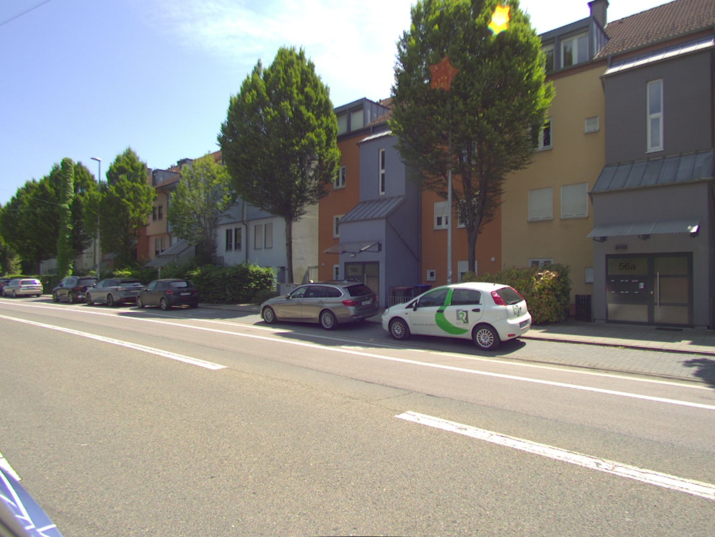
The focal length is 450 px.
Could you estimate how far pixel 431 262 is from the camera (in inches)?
819

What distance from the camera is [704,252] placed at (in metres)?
11.9

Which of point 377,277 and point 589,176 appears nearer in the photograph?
point 589,176

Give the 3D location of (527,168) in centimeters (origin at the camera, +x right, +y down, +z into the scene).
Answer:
(686, -388, 1779)

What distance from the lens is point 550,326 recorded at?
13.5 meters

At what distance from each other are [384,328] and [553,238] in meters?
8.64

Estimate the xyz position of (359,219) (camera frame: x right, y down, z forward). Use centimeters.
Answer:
(12, -220, 2054)

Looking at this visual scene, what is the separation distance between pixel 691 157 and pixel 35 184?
177ft

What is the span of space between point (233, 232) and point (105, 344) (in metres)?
21.9

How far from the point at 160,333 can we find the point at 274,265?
15.5m

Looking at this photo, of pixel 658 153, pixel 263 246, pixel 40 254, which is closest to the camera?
pixel 658 153

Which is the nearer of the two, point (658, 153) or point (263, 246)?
point (658, 153)

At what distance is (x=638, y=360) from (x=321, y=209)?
19.4m

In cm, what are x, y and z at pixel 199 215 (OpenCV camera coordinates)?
(-955, -312, 2721)

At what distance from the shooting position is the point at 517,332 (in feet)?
33.4

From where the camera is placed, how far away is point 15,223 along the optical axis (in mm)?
43451

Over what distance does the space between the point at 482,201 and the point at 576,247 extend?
3975mm

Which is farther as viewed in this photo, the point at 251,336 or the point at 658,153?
the point at 658,153

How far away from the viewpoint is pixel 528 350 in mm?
10447

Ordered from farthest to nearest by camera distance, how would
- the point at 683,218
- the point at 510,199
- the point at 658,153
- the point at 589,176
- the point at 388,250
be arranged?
the point at 388,250 → the point at 510,199 → the point at 589,176 → the point at 658,153 → the point at 683,218

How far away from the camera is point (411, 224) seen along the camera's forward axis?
20936mm

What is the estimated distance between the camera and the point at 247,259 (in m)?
29.8

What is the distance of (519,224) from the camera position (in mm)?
17948
